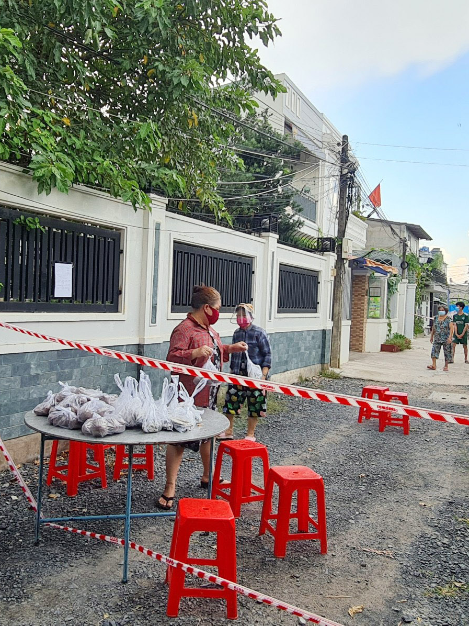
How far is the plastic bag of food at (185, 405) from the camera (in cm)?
363.7
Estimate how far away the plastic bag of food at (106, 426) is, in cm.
327.3
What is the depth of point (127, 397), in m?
3.53
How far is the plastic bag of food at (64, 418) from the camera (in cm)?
348.0
